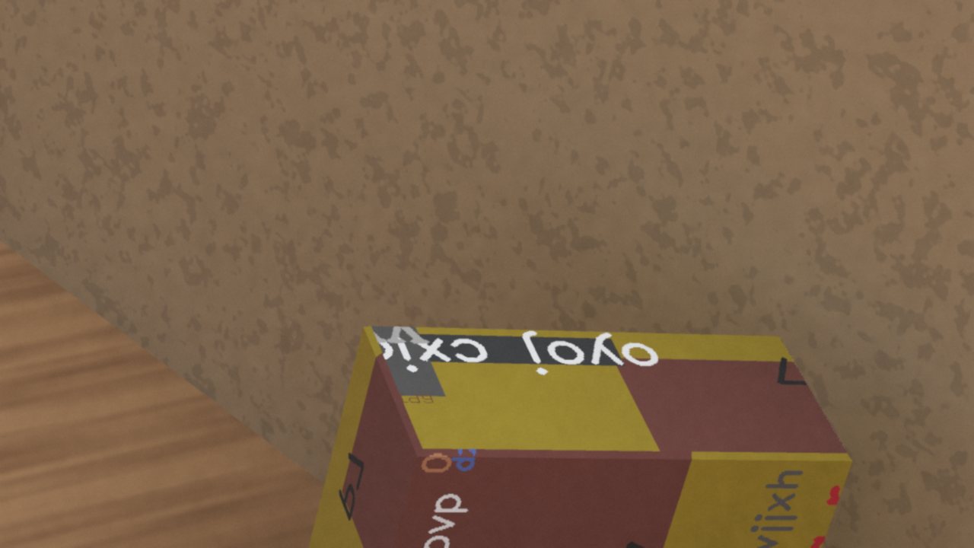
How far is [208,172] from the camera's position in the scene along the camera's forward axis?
23.17 inches

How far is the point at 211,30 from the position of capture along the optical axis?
577 mm

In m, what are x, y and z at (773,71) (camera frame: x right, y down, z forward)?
(0.044, -0.031, 0.497)

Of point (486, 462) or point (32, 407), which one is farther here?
point (32, 407)

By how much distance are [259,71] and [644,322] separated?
9.0 centimetres

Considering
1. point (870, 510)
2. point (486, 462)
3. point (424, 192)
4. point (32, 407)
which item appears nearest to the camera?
point (486, 462)

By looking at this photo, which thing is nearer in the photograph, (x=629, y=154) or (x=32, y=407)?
(x=629, y=154)

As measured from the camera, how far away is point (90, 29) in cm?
59.9

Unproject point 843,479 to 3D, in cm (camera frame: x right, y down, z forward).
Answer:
(5.2, 3.0, 47.3)

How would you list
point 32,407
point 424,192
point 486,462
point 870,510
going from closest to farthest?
point 486,462 < point 870,510 < point 424,192 < point 32,407

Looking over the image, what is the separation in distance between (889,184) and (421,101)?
95 millimetres

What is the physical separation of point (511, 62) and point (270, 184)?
2.60 inches

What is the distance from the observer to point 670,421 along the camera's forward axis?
0.468 m

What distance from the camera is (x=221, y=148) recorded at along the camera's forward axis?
1.918 ft

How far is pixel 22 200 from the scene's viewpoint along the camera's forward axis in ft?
2.055

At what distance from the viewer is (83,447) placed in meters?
0.584

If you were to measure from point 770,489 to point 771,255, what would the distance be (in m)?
0.051

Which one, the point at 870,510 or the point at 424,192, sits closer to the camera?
the point at 870,510

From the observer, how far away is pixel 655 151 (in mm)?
517

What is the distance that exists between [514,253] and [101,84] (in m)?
0.101

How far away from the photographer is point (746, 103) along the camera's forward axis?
1.647 ft

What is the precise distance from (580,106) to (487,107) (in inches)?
0.80

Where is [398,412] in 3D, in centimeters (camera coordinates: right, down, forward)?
(-1.3, 1.9, 45.6)
